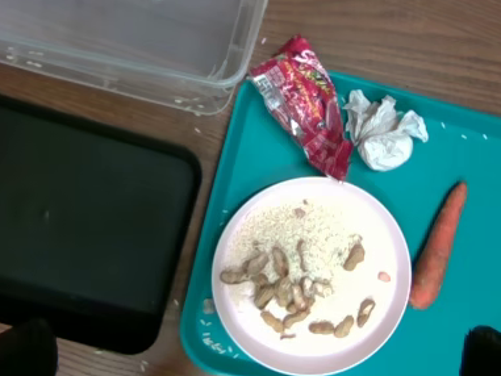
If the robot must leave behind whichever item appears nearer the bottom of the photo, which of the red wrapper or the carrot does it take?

the red wrapper

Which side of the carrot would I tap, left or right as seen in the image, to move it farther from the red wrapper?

left

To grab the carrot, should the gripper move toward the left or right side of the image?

right

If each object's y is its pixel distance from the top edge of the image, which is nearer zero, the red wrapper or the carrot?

the red wrapper

